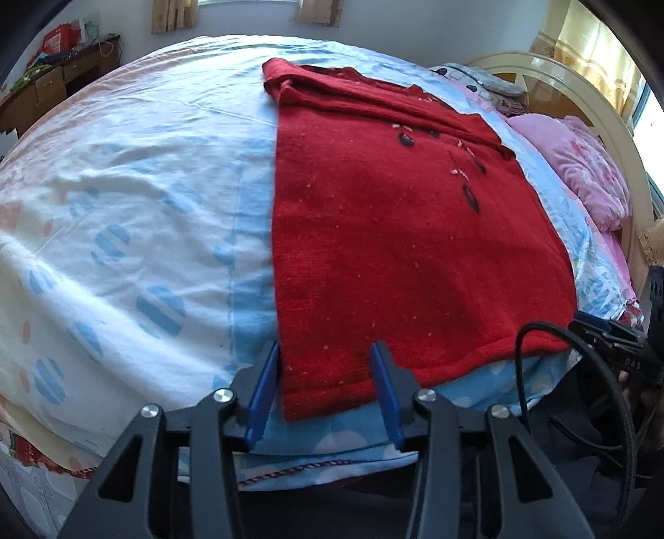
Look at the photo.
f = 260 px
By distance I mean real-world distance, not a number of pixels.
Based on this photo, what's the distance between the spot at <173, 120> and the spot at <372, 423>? 29.3 centimeters.
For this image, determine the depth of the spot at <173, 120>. 17.7 centimeters.
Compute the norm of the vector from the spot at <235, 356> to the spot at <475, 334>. 14.1 centimeters.
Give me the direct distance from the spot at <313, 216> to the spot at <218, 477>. 13.2 centimeters.
